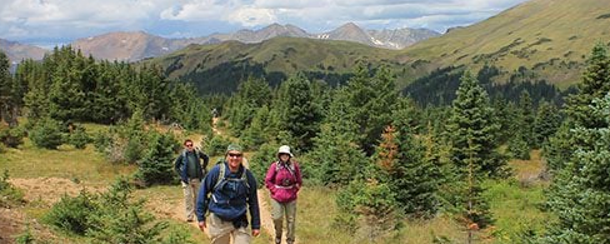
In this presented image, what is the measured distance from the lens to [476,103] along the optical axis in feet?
109

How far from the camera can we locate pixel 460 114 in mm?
33581

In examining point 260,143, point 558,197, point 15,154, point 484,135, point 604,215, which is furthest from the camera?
point 260,143

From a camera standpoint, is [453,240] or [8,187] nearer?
[453,240]

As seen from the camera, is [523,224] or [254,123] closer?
[523,224]

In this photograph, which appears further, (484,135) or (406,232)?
(484,135)

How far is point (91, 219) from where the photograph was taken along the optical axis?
1255 cm

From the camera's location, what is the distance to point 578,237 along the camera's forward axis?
8.57m

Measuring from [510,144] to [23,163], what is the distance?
56250 mm

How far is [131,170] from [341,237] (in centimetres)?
2290

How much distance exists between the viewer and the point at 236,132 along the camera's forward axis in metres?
66.7

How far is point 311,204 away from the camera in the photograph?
24438 mm

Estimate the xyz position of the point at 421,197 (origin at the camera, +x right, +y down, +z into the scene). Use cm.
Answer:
(478, 306, 2340)

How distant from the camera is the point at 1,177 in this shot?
82.4ft

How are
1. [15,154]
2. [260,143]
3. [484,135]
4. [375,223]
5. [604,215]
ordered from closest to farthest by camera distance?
[604,215]
[375,223]
[484,135]
[15,154]
[260,143]

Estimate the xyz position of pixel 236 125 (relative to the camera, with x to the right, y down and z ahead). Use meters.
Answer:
(-7.87, 0.45, 67.77)

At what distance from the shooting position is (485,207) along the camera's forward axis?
18.8m

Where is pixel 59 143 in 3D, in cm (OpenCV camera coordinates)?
(-1958, 172, 4714)

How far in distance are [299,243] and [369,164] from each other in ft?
33.4

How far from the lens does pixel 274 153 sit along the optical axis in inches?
1320

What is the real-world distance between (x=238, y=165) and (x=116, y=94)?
63.2 meters

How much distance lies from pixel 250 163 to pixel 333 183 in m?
6.71

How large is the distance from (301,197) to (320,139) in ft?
26.2
